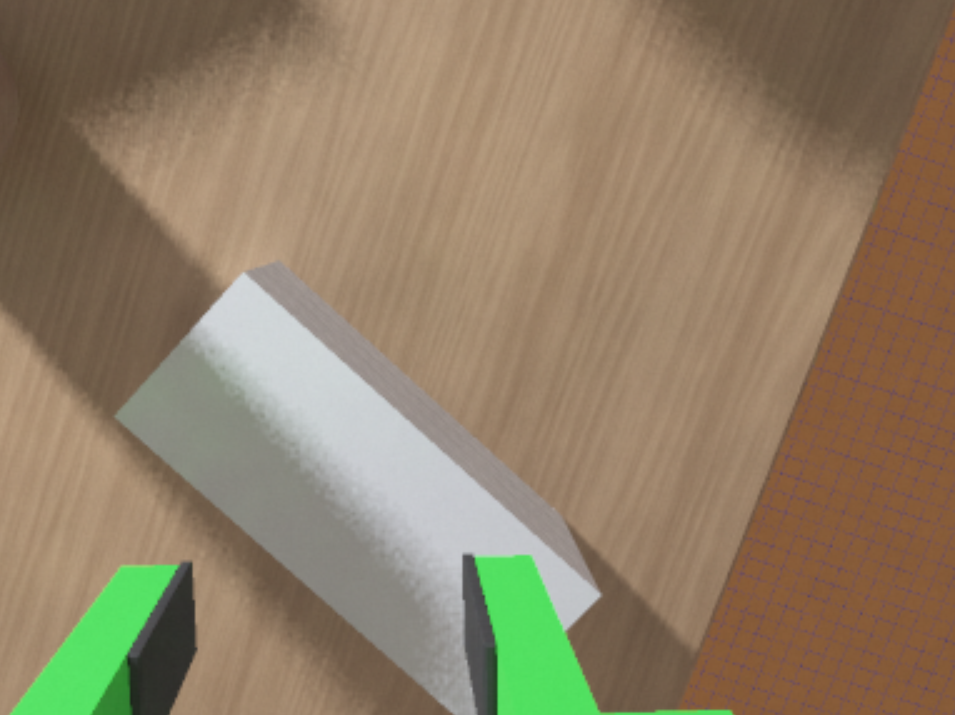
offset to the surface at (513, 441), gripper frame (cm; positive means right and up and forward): [4, 1, 6]
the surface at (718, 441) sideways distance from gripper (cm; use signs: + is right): 8
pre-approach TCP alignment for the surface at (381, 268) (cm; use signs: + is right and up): [1, 5]
